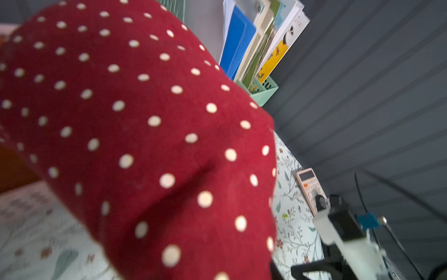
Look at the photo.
Is pixel (277, 184) at a shallower depth than pixel (198, 11)?
[A] Yes
[B] No
[B] No
Is pixel (290, 164) at a shallower depth than pixel (362, 241)?
[A] Yes
[B] No
[B] No
Is pixel (278, 142) at a shallower depth than pixel (301, 196)?
[A] No
[B] Yes
[A] No
How long would a straight line from pixel (277, 184) to pixel (318, 144) be?
[A] 20.0 centimeters
[B] 29.2 centimeters
[C] 13.8 centimeters
[D] 9.4 centimeters
[A] 20.0 centimeters
Depth reading at pixel (318, 144)?
[A] 77.6 centimeters
[B] 50.8 centimeters
[B] 50.8 centimeters
Calculate the distance from pixel (301, 196) to pixel (290, 164).
[A] 9.3 centimeters
[B] 4.5 centimeters
[A] 9.3 centimeters
